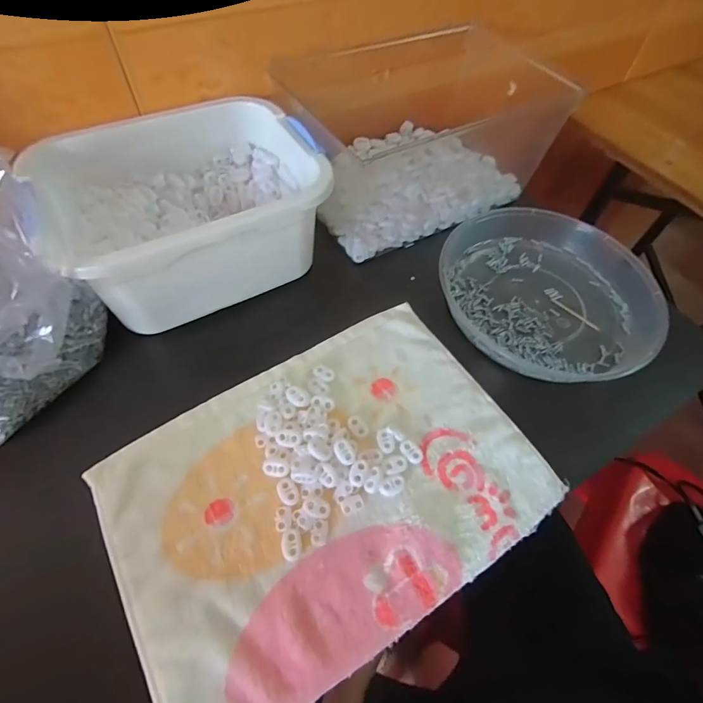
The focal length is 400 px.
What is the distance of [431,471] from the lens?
34.3 centimetres

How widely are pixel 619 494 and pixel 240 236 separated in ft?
2.224

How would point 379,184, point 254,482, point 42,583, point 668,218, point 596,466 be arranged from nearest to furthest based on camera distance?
point 254,482, point 42,583, point 379,184, point 596,466, point 668,218

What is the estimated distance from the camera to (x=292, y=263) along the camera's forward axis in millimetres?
433

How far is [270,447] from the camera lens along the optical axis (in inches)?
13.58

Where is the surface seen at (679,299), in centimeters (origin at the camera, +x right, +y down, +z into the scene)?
(136.1, -21.4, 167.0)

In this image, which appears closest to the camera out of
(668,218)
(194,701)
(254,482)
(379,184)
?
(194,701)

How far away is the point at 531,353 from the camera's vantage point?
41.5 centimetres

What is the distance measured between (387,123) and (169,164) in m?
0.305

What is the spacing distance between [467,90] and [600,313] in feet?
1.135

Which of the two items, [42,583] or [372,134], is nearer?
[42,583]

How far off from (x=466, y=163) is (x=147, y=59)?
0.401m

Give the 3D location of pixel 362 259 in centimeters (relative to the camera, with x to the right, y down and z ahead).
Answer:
(1.3, -10.8, 47.3)

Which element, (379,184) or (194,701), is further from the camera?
(379,184)

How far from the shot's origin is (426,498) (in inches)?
13.06

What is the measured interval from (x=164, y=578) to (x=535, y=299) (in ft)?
1.459

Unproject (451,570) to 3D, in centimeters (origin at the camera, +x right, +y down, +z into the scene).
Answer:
(7.6, 16.6, 30.5)

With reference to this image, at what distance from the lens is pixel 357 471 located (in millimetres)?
331

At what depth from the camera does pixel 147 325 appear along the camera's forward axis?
0.390m

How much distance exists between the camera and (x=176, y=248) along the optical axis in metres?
0.328

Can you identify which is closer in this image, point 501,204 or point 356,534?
point 356,534

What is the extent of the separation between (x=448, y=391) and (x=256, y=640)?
25.1 centimetres

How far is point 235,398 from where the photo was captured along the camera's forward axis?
37.3cm
